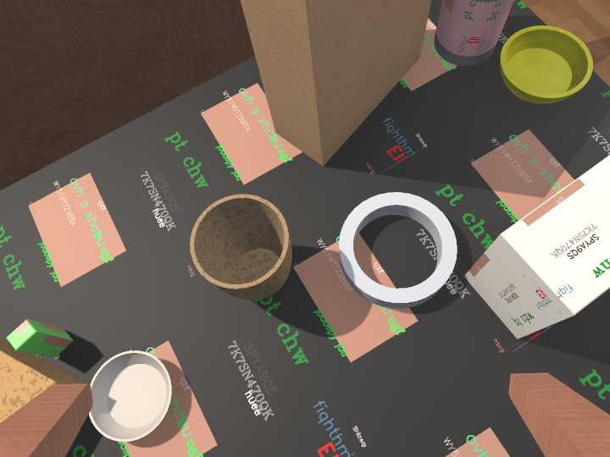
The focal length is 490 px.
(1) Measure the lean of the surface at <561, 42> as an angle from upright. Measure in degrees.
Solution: 20 degrees
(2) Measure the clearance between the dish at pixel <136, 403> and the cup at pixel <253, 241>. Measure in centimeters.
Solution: 8.2 cm
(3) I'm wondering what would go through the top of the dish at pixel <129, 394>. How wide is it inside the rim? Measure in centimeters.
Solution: 6.7 cm
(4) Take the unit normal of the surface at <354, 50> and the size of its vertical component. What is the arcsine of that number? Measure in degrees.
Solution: 0 degrees
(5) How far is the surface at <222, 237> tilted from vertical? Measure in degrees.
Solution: 7 degrees
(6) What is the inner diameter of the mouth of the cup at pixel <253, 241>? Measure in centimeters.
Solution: 6.8 cm
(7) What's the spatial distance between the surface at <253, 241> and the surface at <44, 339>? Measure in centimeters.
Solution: 19.1 cm
